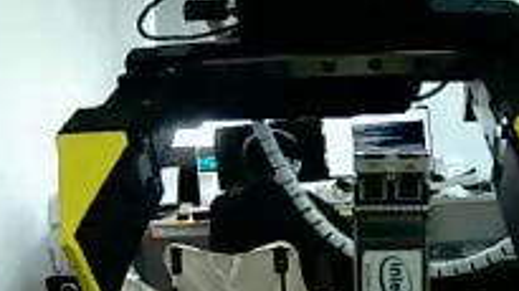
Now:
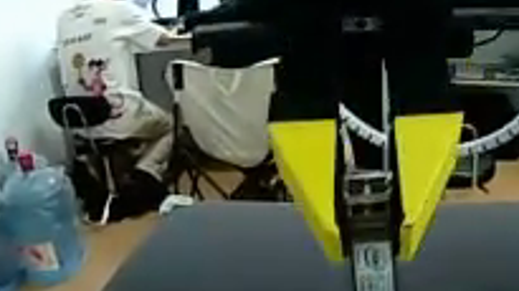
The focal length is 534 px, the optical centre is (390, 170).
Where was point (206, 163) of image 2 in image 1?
out of view
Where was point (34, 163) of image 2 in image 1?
out of view
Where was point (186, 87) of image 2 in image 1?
[184, 271]
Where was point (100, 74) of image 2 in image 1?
hidden
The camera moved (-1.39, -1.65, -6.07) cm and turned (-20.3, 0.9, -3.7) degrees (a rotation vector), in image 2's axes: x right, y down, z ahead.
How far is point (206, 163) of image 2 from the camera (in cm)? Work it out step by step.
Same point in image 1: out of view, so can't triangulate
Estimated depth ~ 230.6 cm
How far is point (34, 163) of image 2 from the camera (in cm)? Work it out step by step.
Same point in image 1: out of view, so can't triangulate
Estimated depth ~ 168.4 cm
